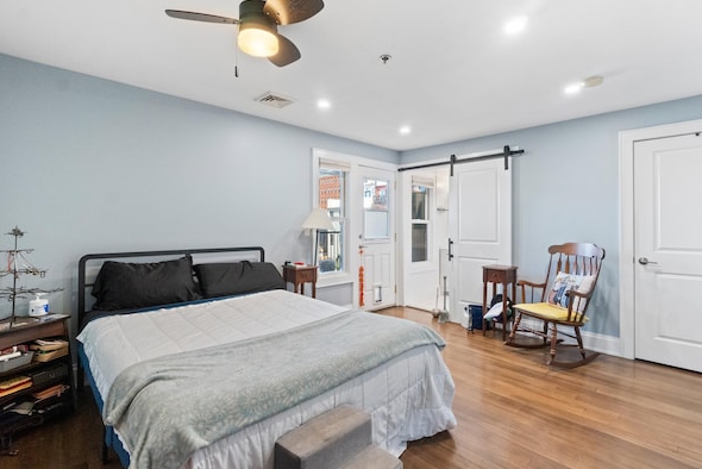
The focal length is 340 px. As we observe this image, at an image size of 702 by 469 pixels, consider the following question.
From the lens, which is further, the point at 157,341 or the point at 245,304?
the point at 245,304

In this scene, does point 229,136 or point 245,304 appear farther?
point 229,136

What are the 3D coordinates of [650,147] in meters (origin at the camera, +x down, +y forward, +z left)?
(-0.85, 3.25, -2.91)

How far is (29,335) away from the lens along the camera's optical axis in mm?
2253

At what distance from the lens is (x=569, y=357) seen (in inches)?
134

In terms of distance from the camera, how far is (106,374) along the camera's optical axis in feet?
5.52

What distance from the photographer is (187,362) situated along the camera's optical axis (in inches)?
62.5

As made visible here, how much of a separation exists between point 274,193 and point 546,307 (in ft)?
10.5

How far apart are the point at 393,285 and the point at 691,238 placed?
11.4ft

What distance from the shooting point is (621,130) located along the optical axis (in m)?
3.42

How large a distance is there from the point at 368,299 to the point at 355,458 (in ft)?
11.8

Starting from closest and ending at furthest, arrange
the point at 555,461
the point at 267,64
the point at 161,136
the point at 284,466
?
the point at 284,466 < the point at 555,461 < the point at 267,64 < the point at 161,136

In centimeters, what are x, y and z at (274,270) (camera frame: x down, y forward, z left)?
(37, 353, 78)

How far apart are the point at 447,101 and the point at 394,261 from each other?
2.75 metres

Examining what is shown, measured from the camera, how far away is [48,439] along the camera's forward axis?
2135 mm

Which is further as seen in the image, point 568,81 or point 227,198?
point 227,198

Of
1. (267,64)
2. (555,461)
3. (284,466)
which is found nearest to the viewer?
(284,466)

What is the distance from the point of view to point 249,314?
2493 millimetres

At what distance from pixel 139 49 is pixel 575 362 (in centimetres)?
445

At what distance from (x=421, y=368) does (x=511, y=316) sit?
2.35 meters

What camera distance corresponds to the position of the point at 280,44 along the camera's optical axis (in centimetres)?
186

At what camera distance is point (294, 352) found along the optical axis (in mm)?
1735

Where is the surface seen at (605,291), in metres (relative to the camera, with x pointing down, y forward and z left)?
(0.59, 3.55, -2.68)
